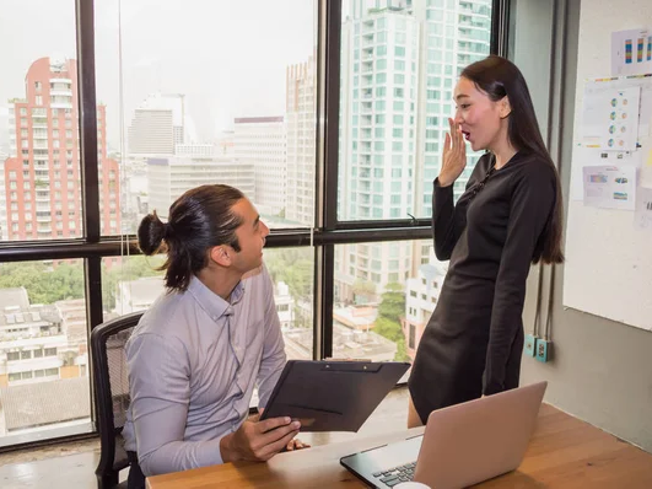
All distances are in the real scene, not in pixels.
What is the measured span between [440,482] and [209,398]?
56 centimetres

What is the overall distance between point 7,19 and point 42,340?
4.11 feet

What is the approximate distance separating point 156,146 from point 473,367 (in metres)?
1.61

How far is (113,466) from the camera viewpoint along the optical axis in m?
1.49

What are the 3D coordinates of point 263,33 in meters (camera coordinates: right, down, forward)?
(-0.27, -0.91, 2.96)

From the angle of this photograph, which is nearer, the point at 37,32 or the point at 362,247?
the point at 37,32

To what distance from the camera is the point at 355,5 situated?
3.16 meters

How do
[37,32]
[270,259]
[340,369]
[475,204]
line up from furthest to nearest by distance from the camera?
[270,259] > [37,32] > [475,204] > [340,369]

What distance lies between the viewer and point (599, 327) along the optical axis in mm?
2936

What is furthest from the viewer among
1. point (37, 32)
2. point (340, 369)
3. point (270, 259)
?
point (270, 259)

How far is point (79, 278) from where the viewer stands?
2.80 m

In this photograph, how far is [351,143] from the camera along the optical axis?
3.25 m

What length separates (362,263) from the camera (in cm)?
339

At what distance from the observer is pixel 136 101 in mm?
2736

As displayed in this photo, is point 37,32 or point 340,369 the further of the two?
point 37,32

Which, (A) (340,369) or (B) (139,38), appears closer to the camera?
(A) (340,369)

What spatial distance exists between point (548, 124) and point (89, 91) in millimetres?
2021

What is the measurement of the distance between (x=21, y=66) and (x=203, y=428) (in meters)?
1.78

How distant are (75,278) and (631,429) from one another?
2.37 m

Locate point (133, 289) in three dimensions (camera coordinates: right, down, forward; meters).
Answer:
(-0.80, 0.19, 2.85)

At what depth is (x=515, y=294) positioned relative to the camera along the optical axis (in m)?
1.71

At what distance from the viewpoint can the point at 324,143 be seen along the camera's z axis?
3.17 meters

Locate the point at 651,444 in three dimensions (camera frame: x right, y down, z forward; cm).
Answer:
(131, 80, 273)
